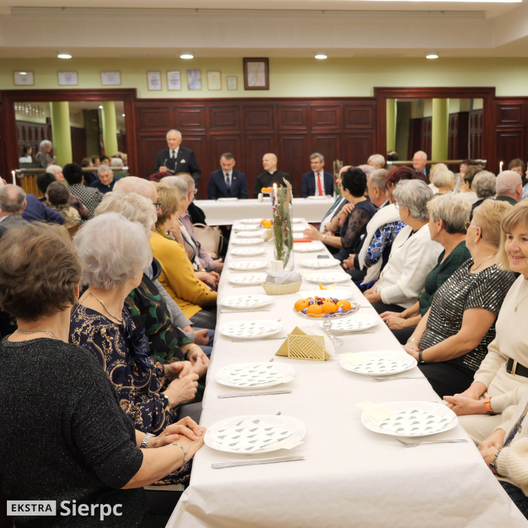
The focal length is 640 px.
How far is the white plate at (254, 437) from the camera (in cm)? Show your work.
Edge pixels: (205, 433), (305, 433)
True size across the line of sight ~ 27.8 cm
Size in the image = 305 - 205 = 100 px
Depth = focal length * true size / size in the image = 640 * 27.8 / 100 = 177.9 cm
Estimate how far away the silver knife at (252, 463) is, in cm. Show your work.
Edge pixels: (211, 466), (305, 457)
True size across the line of sight ~ 24.3 cm
Size in the image = sqrt((305 - 211)**2 + (466 - 457)**2) = 94 px
Depth = focal length * true size / size in the image = 640 * 24.3 / 94 = 165.4 cm
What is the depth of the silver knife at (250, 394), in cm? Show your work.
Edge pixels: (217, 396), (291, 391)
True size across the line of sight ~ 24.4 cm
Size in the image = sqrt((291 - 217)**2 + (396 - 391)**2) = 74 px
Depth = focal length * true size / size in the image = 640 * 24.4 / 74 = 211.0 cm
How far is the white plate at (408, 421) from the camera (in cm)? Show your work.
Edge pixels: (360, 419), (457, 419)
True size across the line of sight ~ 28.0 cm
Size in the image = 457 - 360 = 97 px
Depth = focal length * true size / size in the image = 640 * 28.0 / 97 = 184.7 cm
